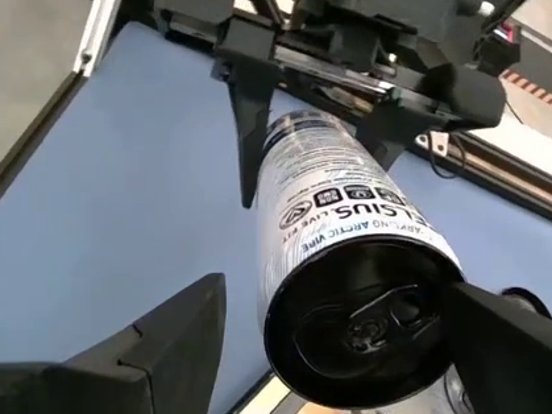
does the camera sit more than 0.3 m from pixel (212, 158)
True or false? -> True
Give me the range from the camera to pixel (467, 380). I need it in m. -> 0.097
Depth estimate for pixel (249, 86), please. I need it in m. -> 0.210
